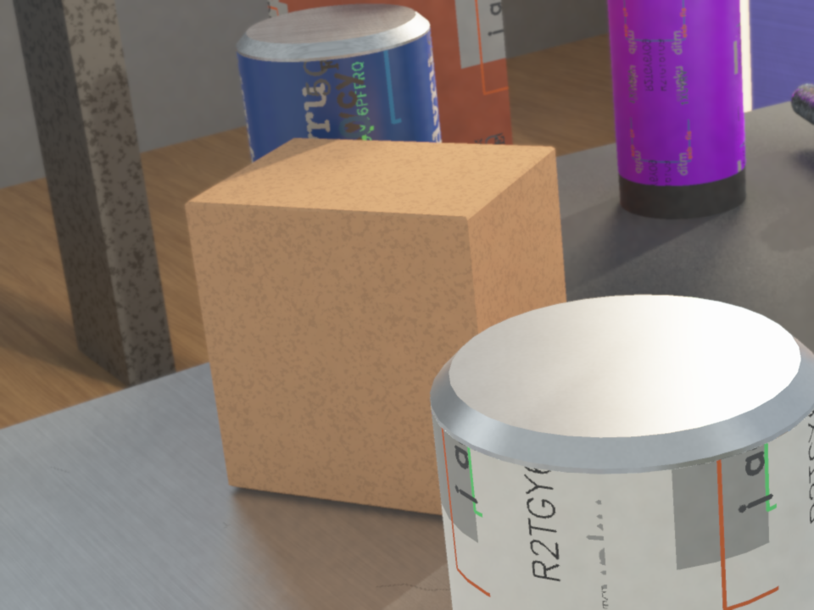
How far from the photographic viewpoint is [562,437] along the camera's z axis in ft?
0.972

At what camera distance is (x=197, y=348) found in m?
2.905

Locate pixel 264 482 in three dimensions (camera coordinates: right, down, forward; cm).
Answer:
(-4.4, 5.5, 52.6)

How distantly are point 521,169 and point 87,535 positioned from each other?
0.170 meters

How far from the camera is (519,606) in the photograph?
311 millimetres

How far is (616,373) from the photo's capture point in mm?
318

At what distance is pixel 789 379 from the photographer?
308 millimetres

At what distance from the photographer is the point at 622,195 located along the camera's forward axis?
29.18 inches

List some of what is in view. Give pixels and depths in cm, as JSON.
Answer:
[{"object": "box", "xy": [362, 302], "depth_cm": 48.5}]

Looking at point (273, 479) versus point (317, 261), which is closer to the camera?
point (317, 261)

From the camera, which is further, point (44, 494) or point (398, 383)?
point (44, 494)

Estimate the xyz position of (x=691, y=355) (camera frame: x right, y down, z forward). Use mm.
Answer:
(54, 10, 322)

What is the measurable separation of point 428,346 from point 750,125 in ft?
1.338

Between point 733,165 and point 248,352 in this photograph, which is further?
point 733,165

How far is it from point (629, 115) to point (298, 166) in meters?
0.237

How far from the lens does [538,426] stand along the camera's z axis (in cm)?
30.1

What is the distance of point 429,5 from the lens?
660mm
